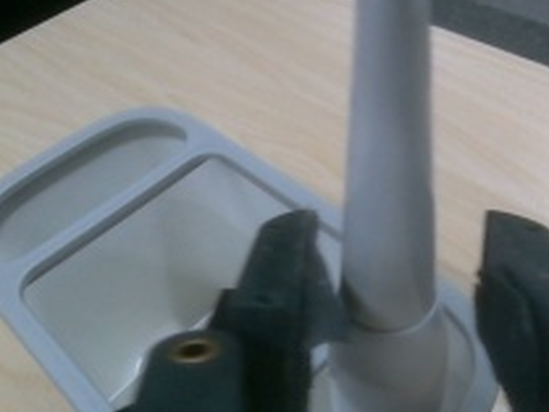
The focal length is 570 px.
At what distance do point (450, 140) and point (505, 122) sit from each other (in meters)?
0.04

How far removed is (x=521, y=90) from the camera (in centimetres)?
33.8

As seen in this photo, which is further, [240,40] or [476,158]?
[240,40]

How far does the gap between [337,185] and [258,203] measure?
13.8 cm

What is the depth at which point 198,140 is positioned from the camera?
0.18 metres

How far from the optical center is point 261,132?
34.9 cm

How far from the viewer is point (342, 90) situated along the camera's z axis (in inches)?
14.35

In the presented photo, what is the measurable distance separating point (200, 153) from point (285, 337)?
0.12 meters

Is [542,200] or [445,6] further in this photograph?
[445,6]

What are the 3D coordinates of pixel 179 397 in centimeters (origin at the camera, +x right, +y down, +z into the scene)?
(-0.9, 2.0, 6.0)

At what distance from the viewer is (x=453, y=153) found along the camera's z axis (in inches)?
12.29

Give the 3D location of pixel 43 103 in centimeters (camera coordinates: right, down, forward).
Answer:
(-15.1, -6.8, 40.1)

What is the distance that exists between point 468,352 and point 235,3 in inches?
15.87

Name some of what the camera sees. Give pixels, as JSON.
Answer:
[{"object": "upright grey handle", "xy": [387, 206]}]

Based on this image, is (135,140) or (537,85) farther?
(537,85)

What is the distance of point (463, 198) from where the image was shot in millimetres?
290

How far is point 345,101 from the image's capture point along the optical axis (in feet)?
1.17

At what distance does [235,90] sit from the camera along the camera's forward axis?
1.247 ft
